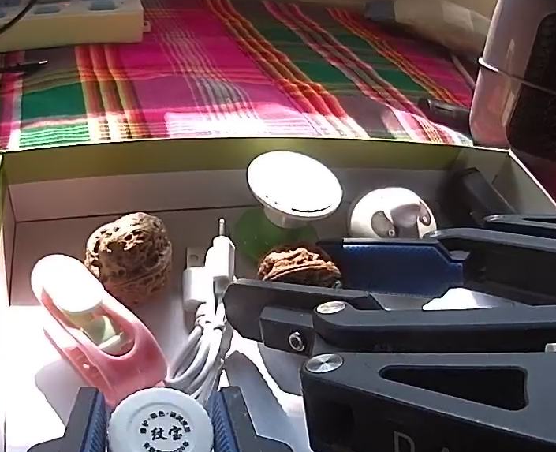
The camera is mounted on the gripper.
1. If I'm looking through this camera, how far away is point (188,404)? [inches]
~4.5 in.
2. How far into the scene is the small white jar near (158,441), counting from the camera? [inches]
~4.2 in.
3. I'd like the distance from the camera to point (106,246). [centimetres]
~13.7 cm.
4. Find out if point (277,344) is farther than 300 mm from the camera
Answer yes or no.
No.
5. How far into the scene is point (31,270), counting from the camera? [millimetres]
~156 mm.
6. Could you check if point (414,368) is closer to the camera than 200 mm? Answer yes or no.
Yes.
